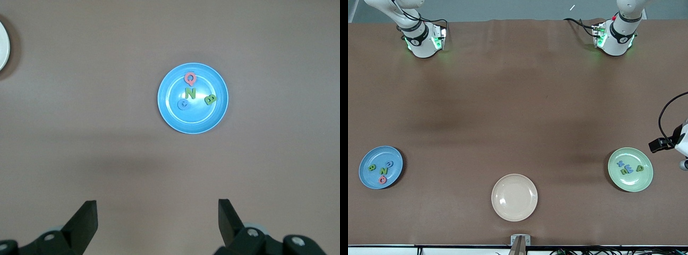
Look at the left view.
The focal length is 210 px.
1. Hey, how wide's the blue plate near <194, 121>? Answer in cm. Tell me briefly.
19.9 centimeters or so.
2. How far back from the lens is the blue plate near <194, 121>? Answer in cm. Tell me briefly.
Its depth is about 59.6 centimeters.
